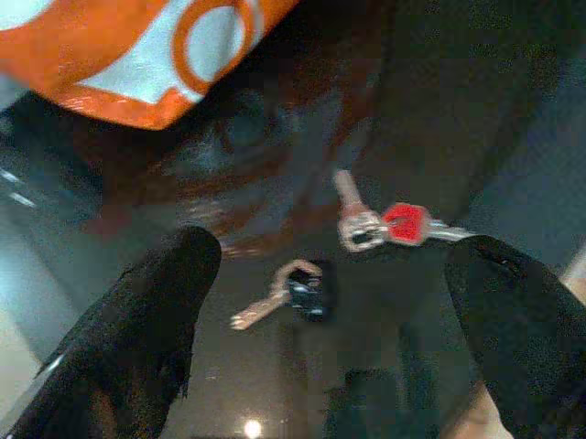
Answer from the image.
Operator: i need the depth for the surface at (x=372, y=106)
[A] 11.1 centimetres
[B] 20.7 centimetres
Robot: [B] 20.7 centimetres
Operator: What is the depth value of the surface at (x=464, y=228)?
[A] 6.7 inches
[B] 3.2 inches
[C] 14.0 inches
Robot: [A] 6.7 inches
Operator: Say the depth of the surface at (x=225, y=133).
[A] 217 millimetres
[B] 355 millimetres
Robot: [A] 217 millimetres
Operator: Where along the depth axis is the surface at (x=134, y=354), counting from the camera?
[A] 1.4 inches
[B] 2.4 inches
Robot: [B] 2.4 inches
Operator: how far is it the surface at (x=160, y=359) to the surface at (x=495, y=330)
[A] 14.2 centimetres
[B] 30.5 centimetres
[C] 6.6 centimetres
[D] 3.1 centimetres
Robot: [C] 6.6 centimetres
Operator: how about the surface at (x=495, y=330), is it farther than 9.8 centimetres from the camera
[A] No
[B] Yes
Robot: [A] No
